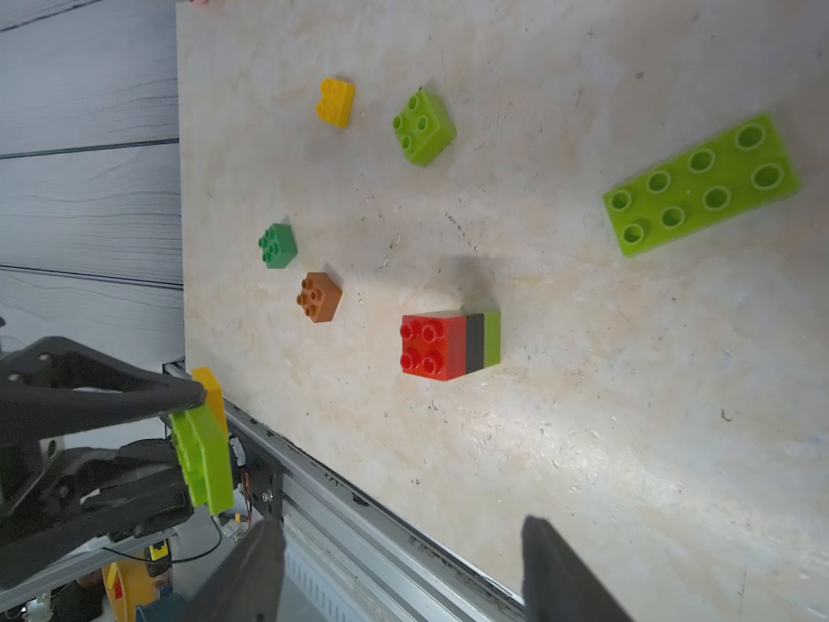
Camera's view: is leftward or rightward the way to push the lime green long brick at (201, 442) so it ends up touching the long studded lime brick at (735, 173)?
rightward
In a mirror-image copy of this photo, is the lime green long brick at (201, 442) to the left or right of the long studded lime brick at (735, 173)?
right
